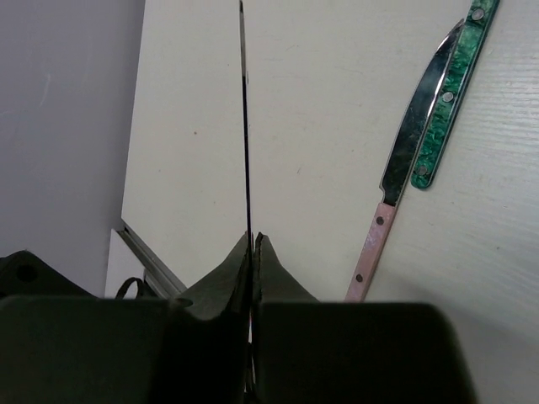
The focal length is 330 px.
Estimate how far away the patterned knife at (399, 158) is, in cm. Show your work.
Real size ~ 1.7 cm
Edge pixels: (389, 155), (413, 163)
Apparent size = sqrt((413 - 389)**2 + (163 - 155)**2) = 25 px
Distance = focal length * real size / apparent size = 330 * 1.7 / 25 = 22.4 cm
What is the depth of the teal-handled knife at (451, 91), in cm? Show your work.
Real size ~ 1.3 cm
Edge pixels: (441, 88), (463, 96)
Apparent size = sqrt((463 - 441)**2 + (96 - 88)**2) = 23 px
Distance = focal length * real size / apparent size = 330 * 1.3 / 23 = 18.7 cm
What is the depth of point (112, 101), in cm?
62.9
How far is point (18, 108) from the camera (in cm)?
54.4
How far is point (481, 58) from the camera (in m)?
0.190
